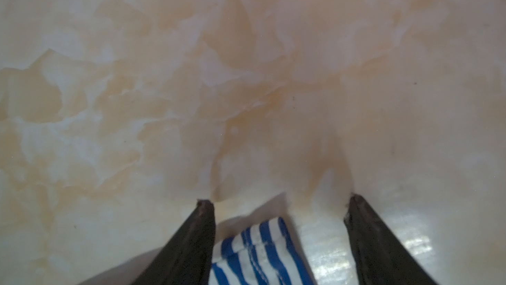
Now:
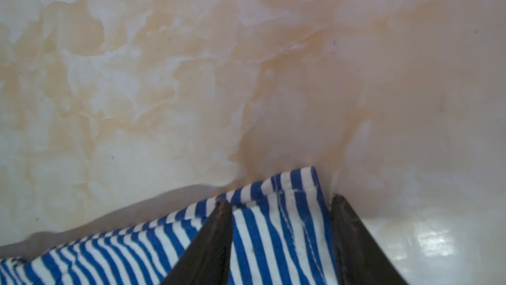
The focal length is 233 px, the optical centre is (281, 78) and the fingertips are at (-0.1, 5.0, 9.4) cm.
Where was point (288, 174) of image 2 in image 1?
[257, 227]
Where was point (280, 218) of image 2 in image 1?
[254, 271]
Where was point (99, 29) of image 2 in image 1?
[56, 95]
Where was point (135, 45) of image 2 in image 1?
[96, 110]
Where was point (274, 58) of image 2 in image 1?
[238, 115]
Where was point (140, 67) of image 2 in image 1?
[103, 131]
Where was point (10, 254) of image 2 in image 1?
out of view
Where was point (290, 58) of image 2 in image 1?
[253, 115]
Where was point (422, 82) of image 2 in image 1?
[374, 130]
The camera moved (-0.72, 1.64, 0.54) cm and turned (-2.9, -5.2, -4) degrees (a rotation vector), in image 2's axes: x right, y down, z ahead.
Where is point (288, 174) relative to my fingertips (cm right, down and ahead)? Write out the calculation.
In image 1: (257, 227)
Lens distortion: small
With the camera's turn undone = (257, 227) rotated by (2.9, 5.2, 4) degrees = (269, 209)
Shift in y = 209 - 174 = 35 px
Pixels from centre = 209 - 78 = 131 px
Depth = (focal length * move down - pixels from centre * move ahead) / shift = (233 * 1.64 - 131 * 0.54) / 35 = (382.12 - 70.74) / 35 = 311.38 / 35 = 8.9 cm
Right of the camera: about 0.3 cm
Down from the camera: about 3.4 cm
Offset = (right, down, depth) - fingertips = (0.3, 3.4, 8.9) - (-0.1, 5.0, 9.4) = (0.4, -1.6, -0.5) cm
Between the fingers? maybe
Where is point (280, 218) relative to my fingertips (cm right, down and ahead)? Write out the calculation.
In image 1: (254, 271)
Lens distortion: small
With the camera's turn undone = (254, 271) rotated by (2.9, 5.2, 4) degrees = (264, 249)
Shift in y = 249 - 218 = 31 px
Pixels from centre = 249 - 78 = 171 px
Depth = (focal length * move down - pixels from centre * move ahead) / shift = (233 * 1.64 - 171 * 0.54) / 31 = (382.12 - 92.34) / 31 = 289.78 / 31 = 9.3 cm
Right of the camera: about 0.0 cm
Down from the camera: about 5.3 cm
Offset = (right, down, depth) - fingertips = (0.0, 5.3, 9.3) - (-0.1, 5.0, 9.4) = (0.1, 0.3, -0.1) cm
Between the fingers? yes
